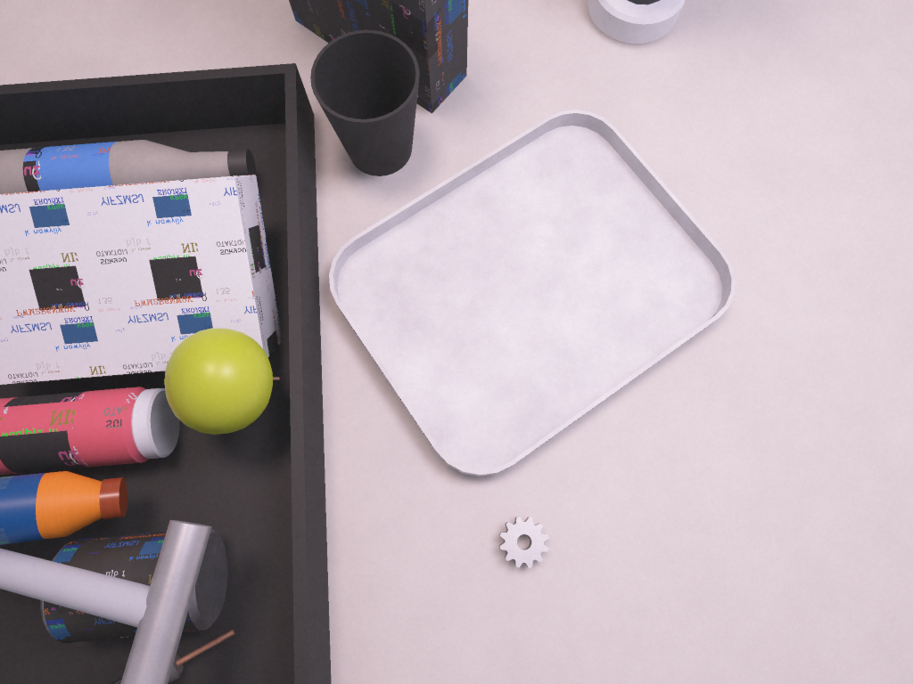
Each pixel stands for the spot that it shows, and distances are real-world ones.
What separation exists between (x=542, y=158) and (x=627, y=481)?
0.32m

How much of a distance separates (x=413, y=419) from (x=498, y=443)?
7.9cm

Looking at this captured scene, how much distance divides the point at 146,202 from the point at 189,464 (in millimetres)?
222

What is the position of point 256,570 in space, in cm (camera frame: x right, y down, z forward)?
(-16.6, 19.0, 51.4)

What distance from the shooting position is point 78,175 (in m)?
0.55

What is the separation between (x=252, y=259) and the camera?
496 mm

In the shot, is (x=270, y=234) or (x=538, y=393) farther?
(x=270, y=234)

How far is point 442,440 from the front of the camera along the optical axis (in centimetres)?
54.3

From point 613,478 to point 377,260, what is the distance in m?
0.29

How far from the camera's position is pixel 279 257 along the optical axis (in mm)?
589

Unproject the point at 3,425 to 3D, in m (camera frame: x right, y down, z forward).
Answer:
(-0.354, 0.065, 0.484)

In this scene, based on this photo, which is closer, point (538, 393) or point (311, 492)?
point (311, 492)

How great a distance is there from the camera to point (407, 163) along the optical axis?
61.9 centimetres

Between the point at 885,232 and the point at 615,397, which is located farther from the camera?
the point at 885,232

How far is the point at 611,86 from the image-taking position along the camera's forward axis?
642mm

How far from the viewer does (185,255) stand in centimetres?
48.0

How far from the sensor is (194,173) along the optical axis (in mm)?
566
